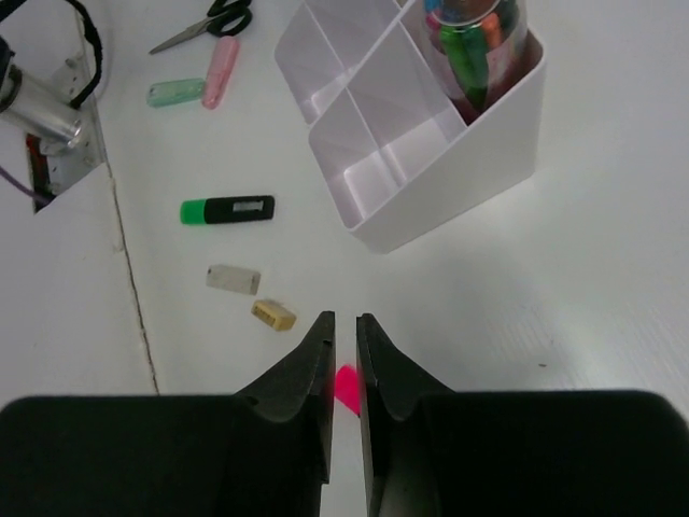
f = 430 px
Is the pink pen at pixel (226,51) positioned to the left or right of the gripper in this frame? Left, judging by the image.
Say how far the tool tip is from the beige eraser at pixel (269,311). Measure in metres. Around 0.224 m to the beige eraser at pixel (269,311).
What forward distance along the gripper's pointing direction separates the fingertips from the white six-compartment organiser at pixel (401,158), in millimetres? Something like 228 mm.
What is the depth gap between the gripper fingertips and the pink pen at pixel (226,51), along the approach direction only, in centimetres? It's 40.9 cm.
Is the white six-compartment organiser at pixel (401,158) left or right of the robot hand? It's right for the white six-compartment organiser at pixel (401,158).
